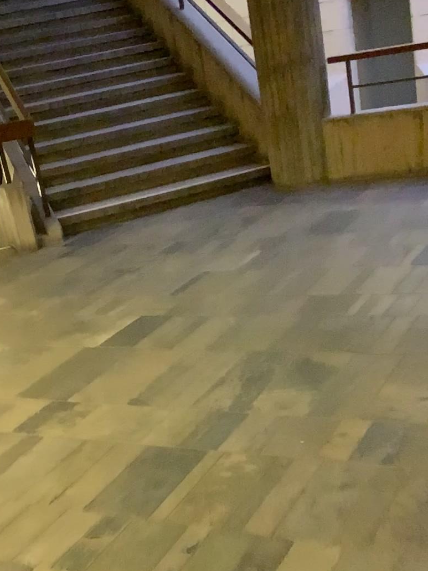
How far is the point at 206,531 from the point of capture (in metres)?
2.61

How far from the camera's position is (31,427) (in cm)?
355

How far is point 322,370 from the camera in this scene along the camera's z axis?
144 inches

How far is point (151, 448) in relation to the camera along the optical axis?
10.5 ft

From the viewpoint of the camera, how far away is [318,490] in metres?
2.73

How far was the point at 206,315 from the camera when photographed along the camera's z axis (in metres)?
4.56

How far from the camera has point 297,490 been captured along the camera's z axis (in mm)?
2754

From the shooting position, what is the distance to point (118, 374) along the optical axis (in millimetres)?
3978
